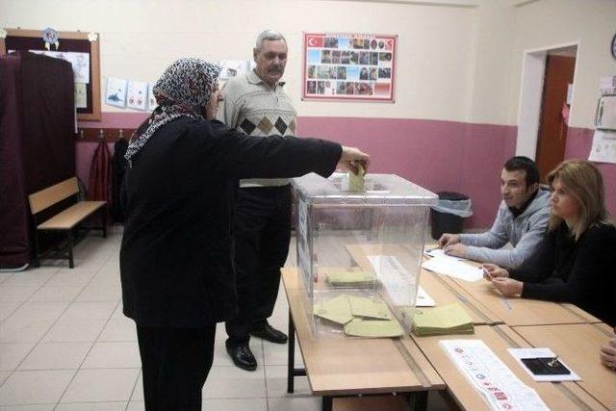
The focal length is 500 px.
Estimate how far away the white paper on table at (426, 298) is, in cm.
187.4
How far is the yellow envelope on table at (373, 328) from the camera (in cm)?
162.2
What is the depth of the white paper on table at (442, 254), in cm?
249.4
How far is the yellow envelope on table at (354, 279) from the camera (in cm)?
197.4
